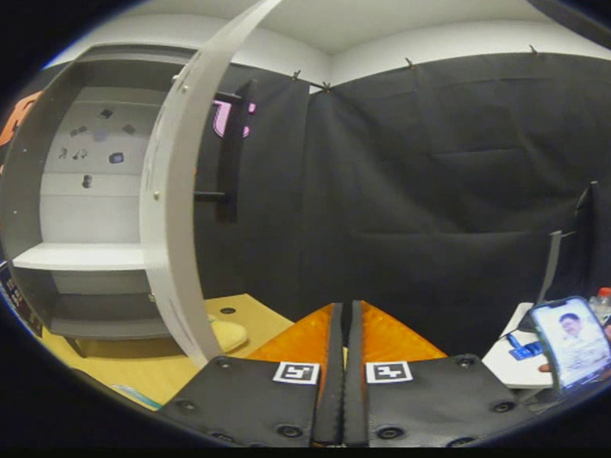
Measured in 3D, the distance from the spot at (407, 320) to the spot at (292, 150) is 113.3 cm.
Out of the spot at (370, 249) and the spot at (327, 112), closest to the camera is the spot at (370, 249).
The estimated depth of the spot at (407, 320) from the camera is 99.8 cm.
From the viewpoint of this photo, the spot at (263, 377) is 6.6 cm away.
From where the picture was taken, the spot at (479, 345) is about 78.3 cm away.
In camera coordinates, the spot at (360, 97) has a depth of 117.5 cm.
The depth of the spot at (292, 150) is 133.4 cm.
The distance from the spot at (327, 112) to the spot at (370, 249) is 89.3 cm.
